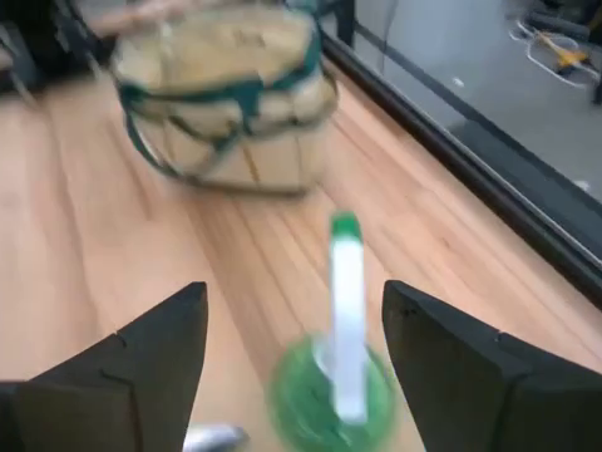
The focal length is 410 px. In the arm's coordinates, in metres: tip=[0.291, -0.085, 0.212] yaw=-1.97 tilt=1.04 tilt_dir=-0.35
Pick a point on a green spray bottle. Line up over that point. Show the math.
Green spray bottle: at (337, 365)
Spot straight below the gripper: (301, 438)
Offset right in the image ≈ 0.017 m
Offset up in the image ≈ 0.011 m
Image right, in the arm's axes = (cos(yaw), sin(yaw)) = (cos(-1.97), sin(-1.97)) = (-0.389, -0.921)
Image up, in the arm's axes = (-sin(yaw), cos(yaw)) = (0.921, -0.389)
Move = offset right × image right + offset up × image up = 0.017 × (-0.389, -0.921) + 0.011 × (0.921, -0.389) = (0.004, -0.020) m
Goal = tip + move = (0.291, -0.085) + (0.004, -0.020) = (0.295, -0.105) m
Distance to move = √(0.004² + (-0.020)²) = 0.02040 m
Lined up already (within 0.02 m)? 0.02040 ≥ 0.02, so no
